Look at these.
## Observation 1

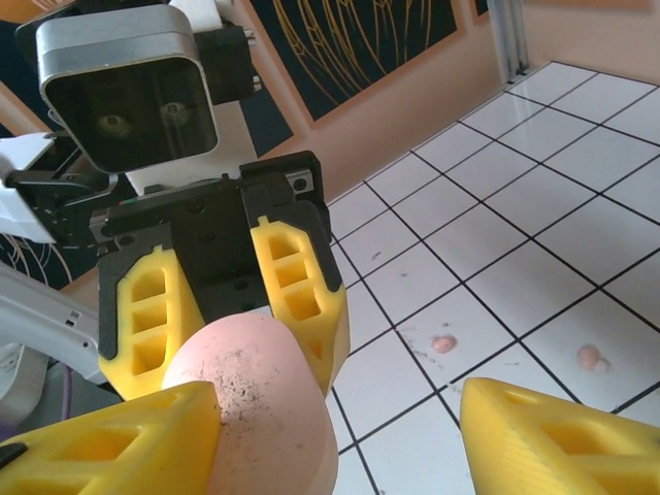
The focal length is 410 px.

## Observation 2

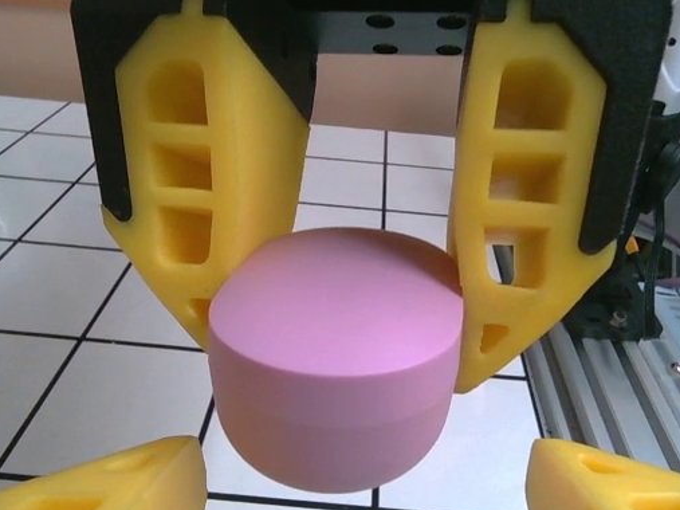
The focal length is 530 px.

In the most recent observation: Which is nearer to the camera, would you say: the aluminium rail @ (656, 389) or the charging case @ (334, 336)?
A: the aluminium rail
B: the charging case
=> B: the charging case
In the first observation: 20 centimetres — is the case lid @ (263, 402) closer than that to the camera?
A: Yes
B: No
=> A: Yes
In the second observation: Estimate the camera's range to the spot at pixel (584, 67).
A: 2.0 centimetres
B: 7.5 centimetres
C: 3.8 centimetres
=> B: 7.5 centimetres
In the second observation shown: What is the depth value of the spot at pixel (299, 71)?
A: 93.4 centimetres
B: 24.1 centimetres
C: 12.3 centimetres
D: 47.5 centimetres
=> C: 12.3 centimetres
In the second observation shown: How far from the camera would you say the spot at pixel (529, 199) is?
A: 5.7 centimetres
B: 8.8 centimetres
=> B: 8.8 centimetres
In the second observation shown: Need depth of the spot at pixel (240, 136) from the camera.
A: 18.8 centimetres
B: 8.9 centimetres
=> B: 8.9 centimetres
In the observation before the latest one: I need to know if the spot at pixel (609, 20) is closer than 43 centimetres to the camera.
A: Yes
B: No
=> B: No
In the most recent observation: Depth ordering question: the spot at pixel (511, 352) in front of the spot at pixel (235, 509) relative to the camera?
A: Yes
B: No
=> A: Yes
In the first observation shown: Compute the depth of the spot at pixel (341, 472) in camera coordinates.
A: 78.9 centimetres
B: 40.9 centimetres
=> B: 40.9 centimetres
